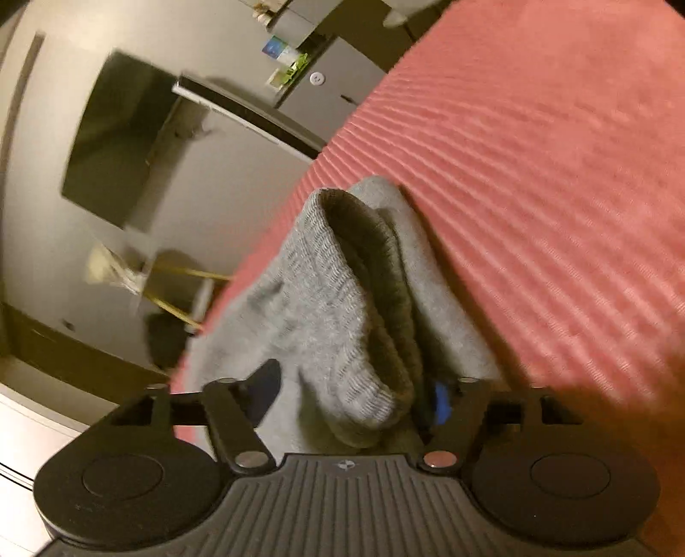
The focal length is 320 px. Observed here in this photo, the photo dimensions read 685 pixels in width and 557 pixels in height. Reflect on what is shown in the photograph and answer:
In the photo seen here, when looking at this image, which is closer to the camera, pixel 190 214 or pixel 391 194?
pixel 391 194

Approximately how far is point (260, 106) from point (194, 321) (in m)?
1.275

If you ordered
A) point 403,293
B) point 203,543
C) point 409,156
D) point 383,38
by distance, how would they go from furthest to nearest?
point 383,38 > point 409,156 > point 403,293 > point 203,543

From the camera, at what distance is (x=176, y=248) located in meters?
1.872

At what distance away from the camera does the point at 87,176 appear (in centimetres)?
132.0

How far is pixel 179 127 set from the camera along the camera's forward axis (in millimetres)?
1430

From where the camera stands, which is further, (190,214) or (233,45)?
(190,214)

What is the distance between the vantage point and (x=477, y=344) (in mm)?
127

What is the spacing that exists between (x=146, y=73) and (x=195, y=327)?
1.488 m

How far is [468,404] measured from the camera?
0.078 m

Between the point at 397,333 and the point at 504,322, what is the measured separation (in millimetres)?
52

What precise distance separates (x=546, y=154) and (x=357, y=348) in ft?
0.482

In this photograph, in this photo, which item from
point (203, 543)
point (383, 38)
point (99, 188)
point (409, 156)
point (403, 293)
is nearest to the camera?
point (203, 543)

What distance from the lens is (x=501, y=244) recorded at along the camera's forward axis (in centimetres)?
15.3

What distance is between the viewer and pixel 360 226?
6.08 inches

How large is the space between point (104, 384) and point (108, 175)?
2.133 metres

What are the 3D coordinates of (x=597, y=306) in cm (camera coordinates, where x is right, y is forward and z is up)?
(10.3, 10.1, -0.7)

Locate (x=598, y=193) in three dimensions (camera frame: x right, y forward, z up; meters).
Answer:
(0.119, 0.111, 0.045)

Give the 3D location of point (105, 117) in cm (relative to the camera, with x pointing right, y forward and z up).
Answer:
(-130.0, 116.4, 92.5)

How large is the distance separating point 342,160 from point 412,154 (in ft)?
0.445

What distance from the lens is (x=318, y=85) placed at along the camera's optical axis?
1.083 metres

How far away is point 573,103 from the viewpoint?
0.131m

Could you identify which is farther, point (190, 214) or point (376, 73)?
point (190, 214)
